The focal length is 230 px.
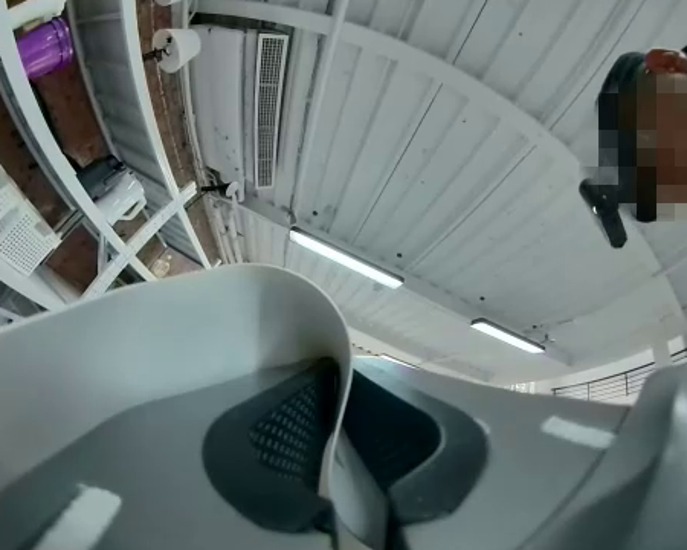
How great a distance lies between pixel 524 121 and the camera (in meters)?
0.900

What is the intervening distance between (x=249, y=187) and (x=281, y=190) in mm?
441

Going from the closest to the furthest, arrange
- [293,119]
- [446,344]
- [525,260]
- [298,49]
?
1. [298,49]
2. [293,119]
3. [525,260]
4. [446,344]

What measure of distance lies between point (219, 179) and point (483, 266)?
9.150ft

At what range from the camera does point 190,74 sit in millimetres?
1098

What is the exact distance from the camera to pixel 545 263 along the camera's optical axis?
5.918 ft

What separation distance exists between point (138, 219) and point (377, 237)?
88.49 inches

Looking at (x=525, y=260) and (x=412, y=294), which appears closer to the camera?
(x=525, y=260)

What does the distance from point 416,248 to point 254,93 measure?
6.416 ft

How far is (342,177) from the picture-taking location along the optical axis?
1.883m

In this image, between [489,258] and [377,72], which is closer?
[377,72]

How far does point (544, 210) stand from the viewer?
1426 mm

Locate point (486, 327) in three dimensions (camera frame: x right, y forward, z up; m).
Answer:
(1.530, 2.249, -0.592)

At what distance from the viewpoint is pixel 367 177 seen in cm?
179.8

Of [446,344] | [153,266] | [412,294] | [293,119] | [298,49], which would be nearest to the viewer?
[298,49]

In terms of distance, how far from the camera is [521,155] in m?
1.201

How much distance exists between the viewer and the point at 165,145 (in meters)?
1.407

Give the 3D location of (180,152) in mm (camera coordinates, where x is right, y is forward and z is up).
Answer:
(-1450, 1605, 1062)

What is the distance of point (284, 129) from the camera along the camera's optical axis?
1.656 m

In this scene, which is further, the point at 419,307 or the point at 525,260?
the point at 419,307

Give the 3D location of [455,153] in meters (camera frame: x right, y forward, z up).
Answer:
(0.793, 1.381, 0.836)

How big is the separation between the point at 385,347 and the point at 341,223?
2.935m

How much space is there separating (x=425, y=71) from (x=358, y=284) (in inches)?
104.19
